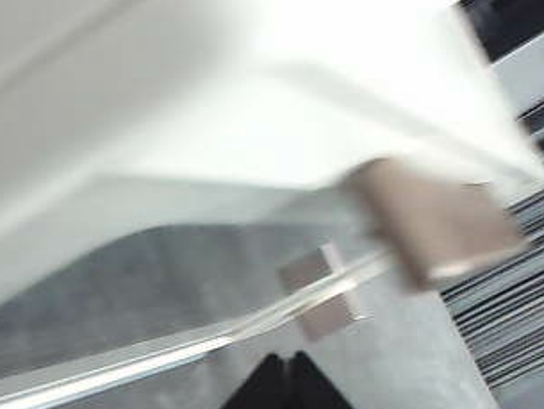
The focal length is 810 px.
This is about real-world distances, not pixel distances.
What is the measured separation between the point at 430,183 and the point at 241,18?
10.2cm

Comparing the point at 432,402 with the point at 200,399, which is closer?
the point at 200,399

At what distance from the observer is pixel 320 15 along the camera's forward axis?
10.5 centimetres

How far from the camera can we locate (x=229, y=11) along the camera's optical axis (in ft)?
0.298

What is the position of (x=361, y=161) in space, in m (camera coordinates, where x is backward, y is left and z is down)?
(-0.157, -0.017, -0.008)

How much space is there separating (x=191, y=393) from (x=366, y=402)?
0.237 m

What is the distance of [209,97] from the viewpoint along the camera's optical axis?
9.5 centimetres

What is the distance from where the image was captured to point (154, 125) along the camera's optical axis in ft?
0.317

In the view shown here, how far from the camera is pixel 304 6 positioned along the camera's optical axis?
98 millimetres

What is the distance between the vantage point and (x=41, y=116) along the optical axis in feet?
0.321

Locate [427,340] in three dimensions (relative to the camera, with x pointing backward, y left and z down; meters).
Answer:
(-0.858, -0.164, 0.143)

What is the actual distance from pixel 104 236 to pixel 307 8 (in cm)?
5.2

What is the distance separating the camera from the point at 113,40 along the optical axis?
0.093 m

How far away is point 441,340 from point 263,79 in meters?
0.857

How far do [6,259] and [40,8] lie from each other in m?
0.038

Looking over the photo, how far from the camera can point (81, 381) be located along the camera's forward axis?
342mm

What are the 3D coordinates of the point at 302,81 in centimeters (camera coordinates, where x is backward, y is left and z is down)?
(-10.2, -0.4, -1.6)

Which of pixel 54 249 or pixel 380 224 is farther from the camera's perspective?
pixel 380 224

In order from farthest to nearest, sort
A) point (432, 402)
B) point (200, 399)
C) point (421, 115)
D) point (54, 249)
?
point (432, 402) > point (200, 399) > point (421, 115) > point (54, 249)

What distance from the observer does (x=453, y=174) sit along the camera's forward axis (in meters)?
0.205

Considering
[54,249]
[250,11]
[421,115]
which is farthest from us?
[421,115]

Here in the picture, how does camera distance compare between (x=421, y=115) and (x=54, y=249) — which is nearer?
(x=54, y=249)
